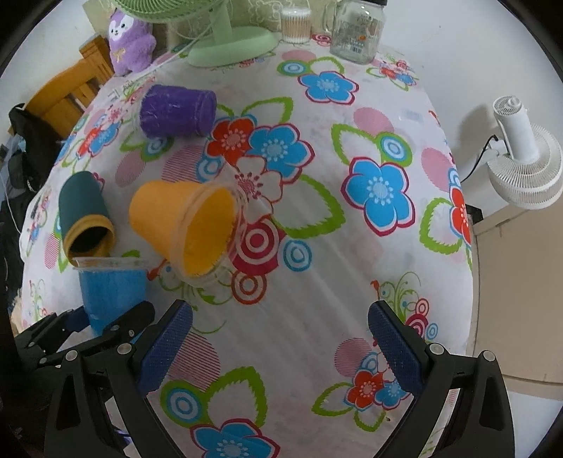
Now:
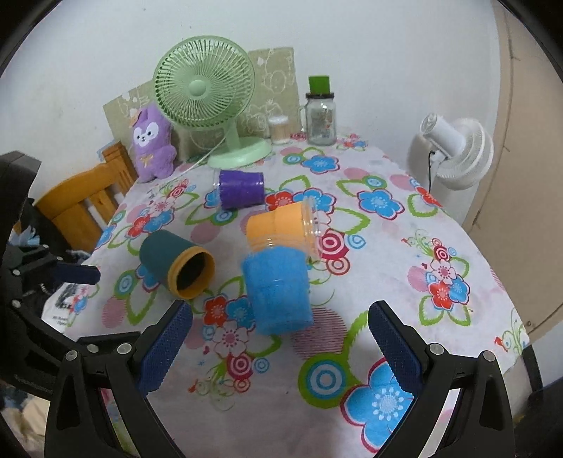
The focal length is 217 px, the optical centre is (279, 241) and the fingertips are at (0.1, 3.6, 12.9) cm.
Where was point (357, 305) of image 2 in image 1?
[243, 355]
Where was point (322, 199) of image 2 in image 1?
[291, 150]
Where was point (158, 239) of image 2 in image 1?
[72, 187]
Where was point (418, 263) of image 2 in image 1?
[368, 334]
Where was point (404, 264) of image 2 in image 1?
[347, 327]
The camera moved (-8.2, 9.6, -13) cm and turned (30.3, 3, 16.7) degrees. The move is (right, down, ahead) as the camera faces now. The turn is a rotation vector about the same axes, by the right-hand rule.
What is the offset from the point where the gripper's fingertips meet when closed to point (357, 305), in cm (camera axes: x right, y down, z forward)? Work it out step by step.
Same point in image 1: (243, 355)
Lens distortion: noticeable, but triangulation still works here
Without the rotation = (243, 355) rotated by (-30.3, -3, -16.7) degrees = (286, 604)
Shift in y = 604 − 305 = 299 px
Pixels from centre = 604 − 241 = 363 px
Depth = (focal length × move down − pixels from centre × move ahead) / shift = (217 × 9.6 − 363 × (-13)) / 299 = (2083.2 − (-4719)) / 299 = 6802.2 / 299 = 22.7 cm
Right of the camera ≈ 8.8 cm
Down from the camera ≈ 7.2 cm
From the fingertips = (right, down, depth) − fingertips = (8.8, 7.2, 22.7) − (0.1, 3.6, 12.9) = (8.7, 3.6, 9.8) cm
If I closed now, would that point be between the fingertips? no
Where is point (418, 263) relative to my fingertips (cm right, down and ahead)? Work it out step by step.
Same point in image 1: (368, 334)
Lens distortion: noticeable, but triangulation still works here
Without the rotation = (368, 334) rotated by (-30.3, -3, -16.7) degrees = (446, 472)
Shift in y = 472 − 263 = 209 px
Pixels from centre = 472 − 241 = 231 px
Depth = (focal length × move down − pixels from centre × move ahead) / shift = (217 × 9.6 − 231 × (-13)) / 209 = (2083.2 − (-3003)) / 209 = 5086.2 / 209 = 24.3 cm
Right of the camera ≈ 18.2 cm
Down from the camera ≈ 2.9 cm
From the fingertips = (right, down, depth) − fingertips = (18.2, 2.9, 24.3) − (0.1, 3.6, 12.9) = (18.1, -0.7, 11.4) cm
If I closed now, would that point be between the fingertips? no
